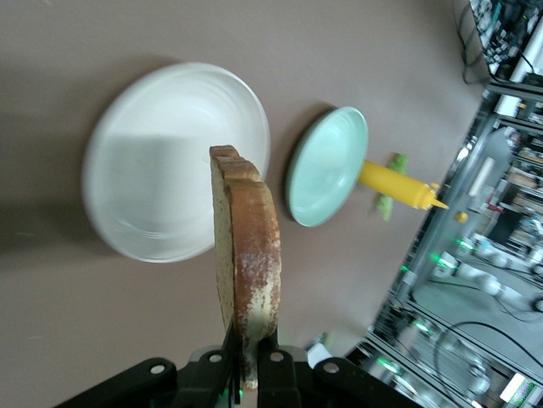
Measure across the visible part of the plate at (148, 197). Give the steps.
Physical size ≈ 19.7 cm
Opposite edges: (110, 246), (234, 75)
Apparent size = √((234 - 110)² + (246 - 75)²) = 211 px
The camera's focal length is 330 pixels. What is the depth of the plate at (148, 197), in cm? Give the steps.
Distance = focal length × physical size / apparent size = 330 × 19.7 / 211 = 30.8 cm
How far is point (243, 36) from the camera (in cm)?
32.7
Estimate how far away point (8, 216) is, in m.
0.240
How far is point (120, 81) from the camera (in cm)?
25.8
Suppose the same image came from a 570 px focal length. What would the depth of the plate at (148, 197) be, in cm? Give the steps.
Distance = focal length × physical size / apparent size = 570 × 19.7 / 211 = 53.2 cm
